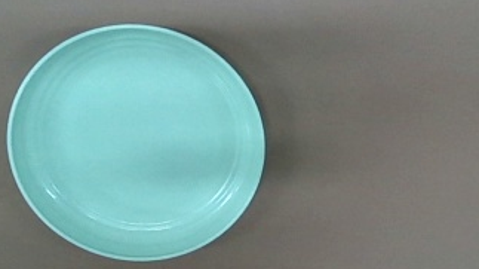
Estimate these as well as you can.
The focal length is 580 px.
The green plate has a width of 197 mm.
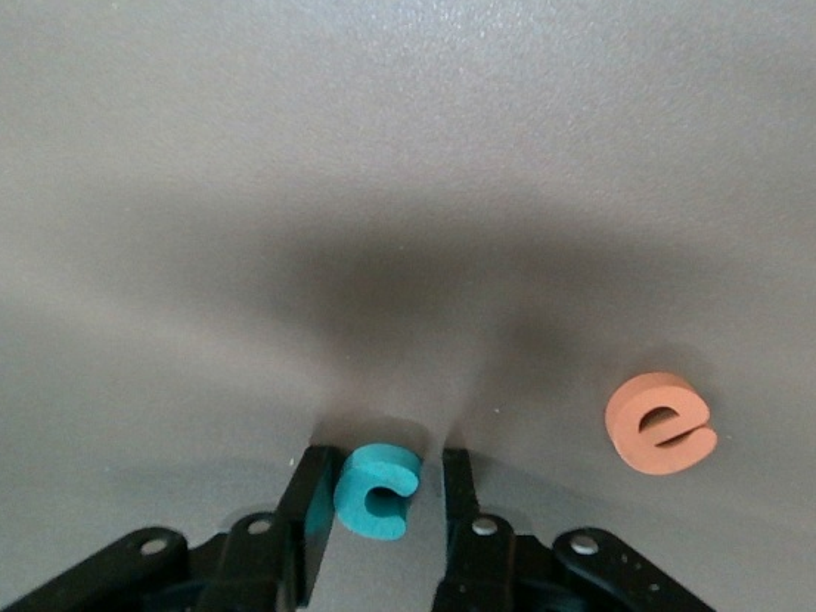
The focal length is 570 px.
The curled orange letter has a width of 24 mm.
